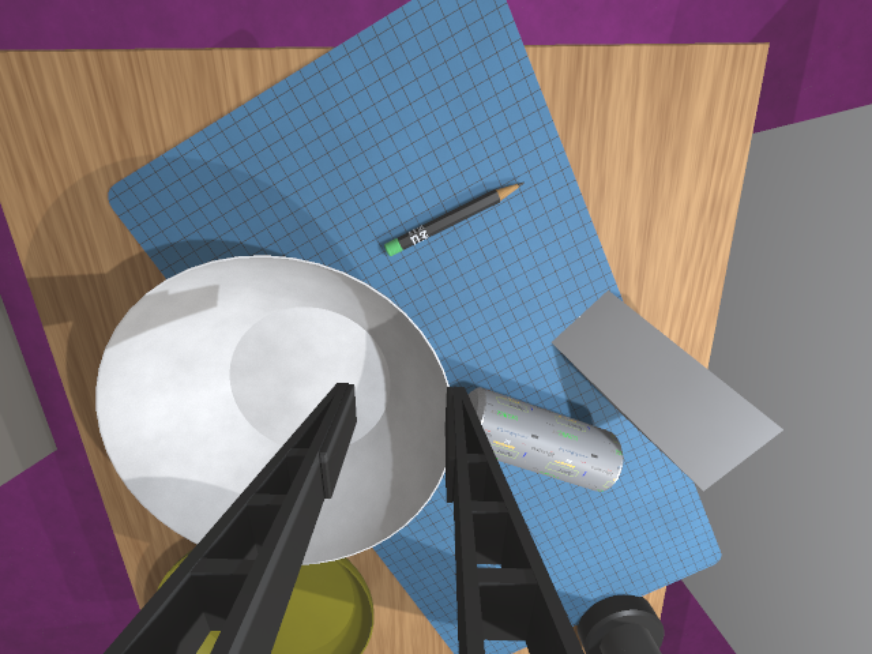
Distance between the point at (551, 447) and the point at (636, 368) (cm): 9
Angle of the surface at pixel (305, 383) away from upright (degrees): 90
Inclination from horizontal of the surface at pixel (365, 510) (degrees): 61
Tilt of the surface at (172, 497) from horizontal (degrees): 70
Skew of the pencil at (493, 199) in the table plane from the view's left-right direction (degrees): 25
